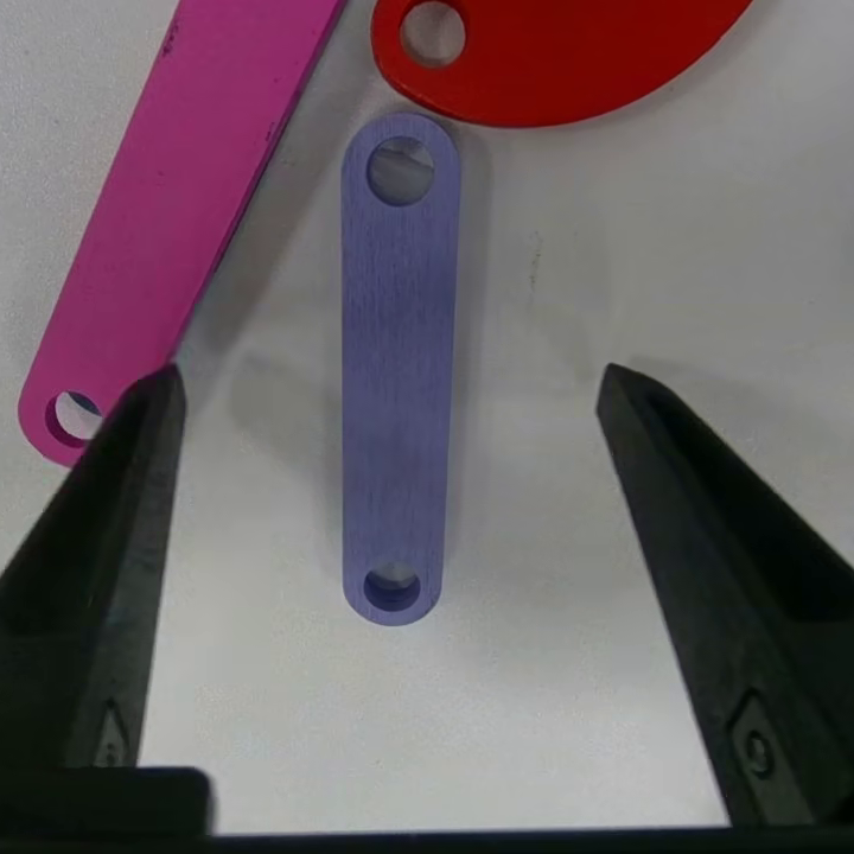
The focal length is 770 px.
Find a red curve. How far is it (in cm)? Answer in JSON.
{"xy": [561, 46], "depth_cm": 10.7}
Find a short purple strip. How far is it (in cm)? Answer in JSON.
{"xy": [394, 368], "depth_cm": 12.7}
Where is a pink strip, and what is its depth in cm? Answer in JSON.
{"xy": [170, 214], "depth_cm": 11.7}
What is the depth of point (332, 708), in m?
0.156
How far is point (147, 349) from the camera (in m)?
0.125
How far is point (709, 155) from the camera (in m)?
0.117
